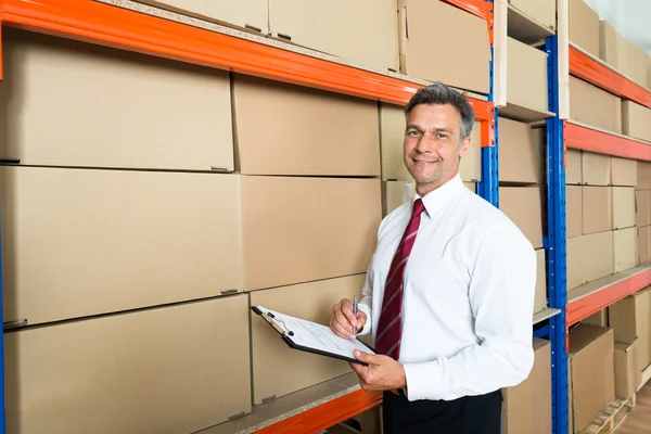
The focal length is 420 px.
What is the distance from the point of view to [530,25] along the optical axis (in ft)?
6.39

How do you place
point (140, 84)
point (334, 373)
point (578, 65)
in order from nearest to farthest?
point (140, 84), point (334, 373), point (578, 65)

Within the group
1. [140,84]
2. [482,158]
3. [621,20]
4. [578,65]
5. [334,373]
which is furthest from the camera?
[621,20]

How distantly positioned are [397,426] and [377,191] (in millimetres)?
670

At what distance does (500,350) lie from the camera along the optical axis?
0.88 meters

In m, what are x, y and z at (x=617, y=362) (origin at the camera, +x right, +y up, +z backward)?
(1.78, -0.89, -2.58)

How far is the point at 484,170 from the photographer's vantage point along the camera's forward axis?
66.2 inches

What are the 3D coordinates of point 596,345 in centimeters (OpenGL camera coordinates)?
(151, -72, -236)

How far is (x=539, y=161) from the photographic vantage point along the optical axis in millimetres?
2162

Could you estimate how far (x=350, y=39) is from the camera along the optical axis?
119 cm

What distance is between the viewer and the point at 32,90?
2.47ft

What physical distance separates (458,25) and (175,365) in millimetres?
1406

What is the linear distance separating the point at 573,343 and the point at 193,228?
2.29 meters

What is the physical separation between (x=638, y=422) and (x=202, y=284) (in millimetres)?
2922

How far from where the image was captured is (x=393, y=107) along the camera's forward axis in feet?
4.57

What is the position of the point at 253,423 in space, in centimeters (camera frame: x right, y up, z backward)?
(-17, -48, -99)

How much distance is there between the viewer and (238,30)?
36.2 inches

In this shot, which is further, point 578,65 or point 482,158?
point 578,65

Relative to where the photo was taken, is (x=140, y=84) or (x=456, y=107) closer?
(x=140, y=84)

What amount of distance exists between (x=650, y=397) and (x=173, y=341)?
11.0 feet

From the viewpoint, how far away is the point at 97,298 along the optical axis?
0.81 m

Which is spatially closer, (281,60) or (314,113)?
(281,60)

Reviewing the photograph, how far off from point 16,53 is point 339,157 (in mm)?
771
